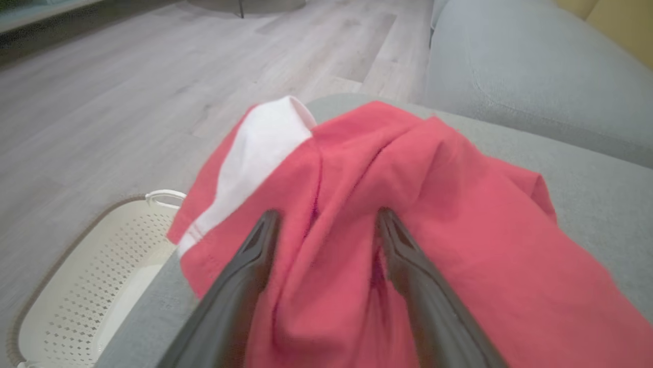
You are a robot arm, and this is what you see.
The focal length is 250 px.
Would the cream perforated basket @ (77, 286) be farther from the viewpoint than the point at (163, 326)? Yes
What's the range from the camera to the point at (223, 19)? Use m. Estimated at 1.498 m.
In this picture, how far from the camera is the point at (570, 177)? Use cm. I'd say 24.9 cm.
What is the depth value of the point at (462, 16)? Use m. 0.794 m from the camera.
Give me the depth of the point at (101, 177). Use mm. 682 mm from the camera.
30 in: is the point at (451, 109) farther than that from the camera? No
